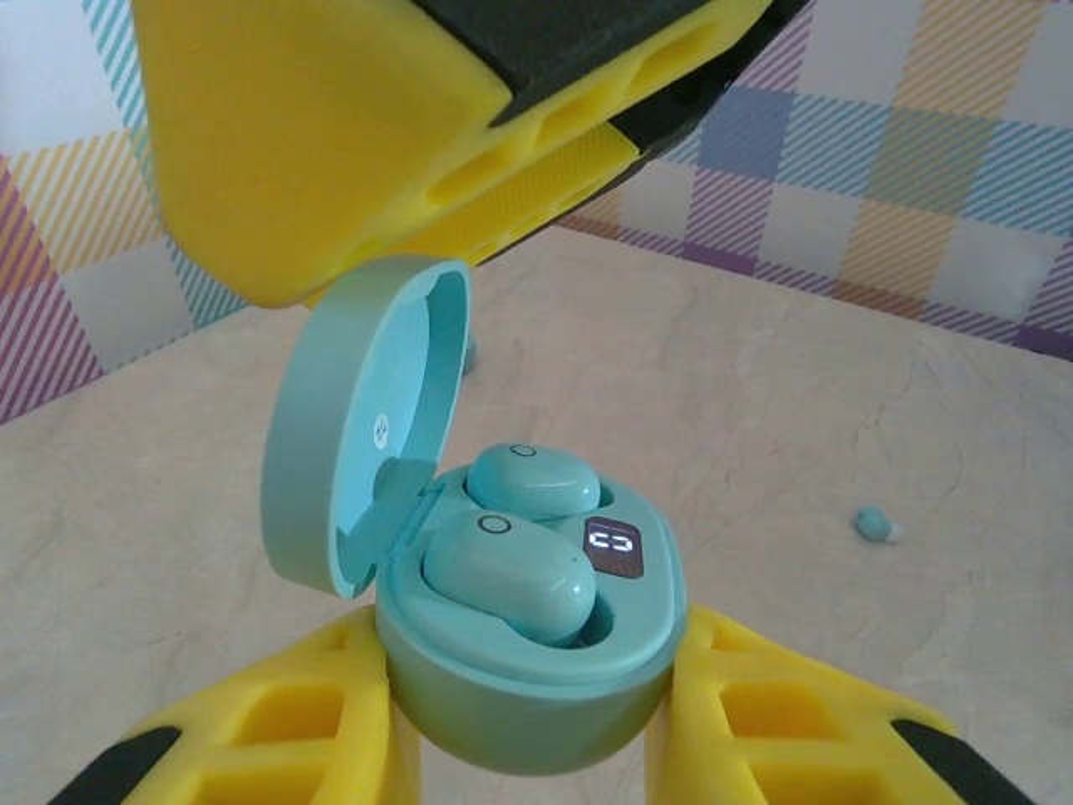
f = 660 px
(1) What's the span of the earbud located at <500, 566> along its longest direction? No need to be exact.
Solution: 2 cm
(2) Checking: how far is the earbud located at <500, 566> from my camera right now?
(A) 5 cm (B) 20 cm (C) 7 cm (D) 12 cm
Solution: C
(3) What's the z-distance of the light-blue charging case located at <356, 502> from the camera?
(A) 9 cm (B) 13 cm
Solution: A
